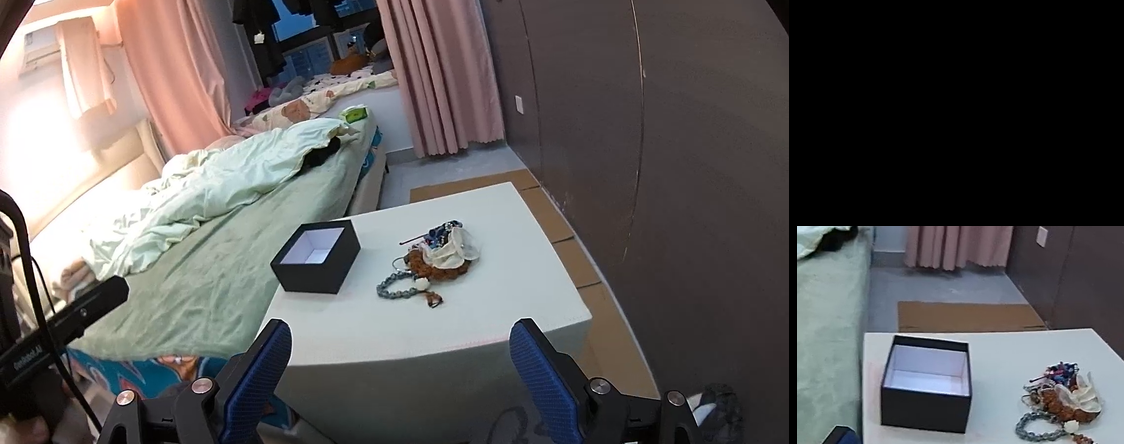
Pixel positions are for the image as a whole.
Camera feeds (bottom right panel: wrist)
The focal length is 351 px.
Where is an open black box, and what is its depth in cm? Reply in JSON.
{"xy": [926, 409], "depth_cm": 38.0}
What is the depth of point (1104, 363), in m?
0.589
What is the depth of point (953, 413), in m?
0.387
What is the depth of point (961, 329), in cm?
149.7
